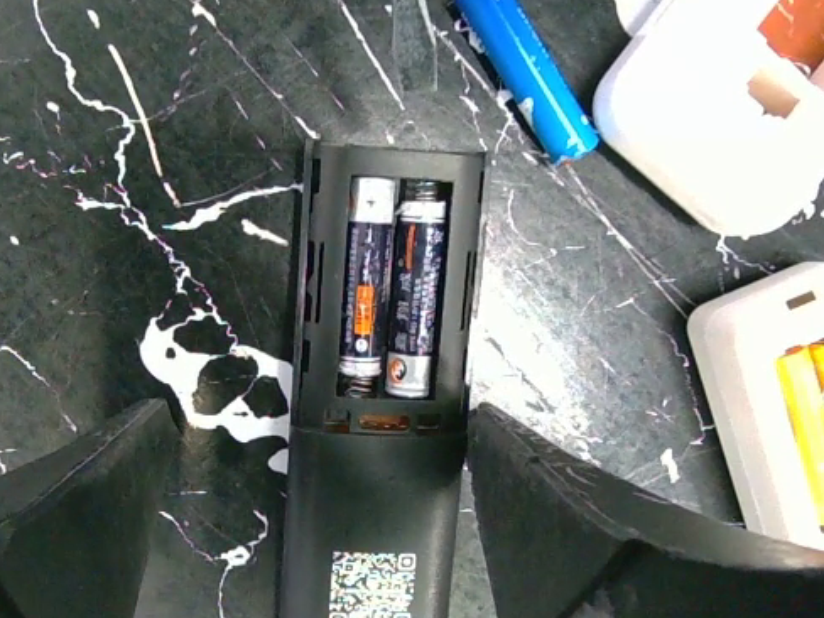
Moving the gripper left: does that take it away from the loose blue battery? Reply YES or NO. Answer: YES
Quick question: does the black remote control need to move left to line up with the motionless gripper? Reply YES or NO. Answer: YES
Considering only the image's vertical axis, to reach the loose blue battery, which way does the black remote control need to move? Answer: Up
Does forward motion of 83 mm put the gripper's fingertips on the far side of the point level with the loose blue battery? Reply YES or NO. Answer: YES
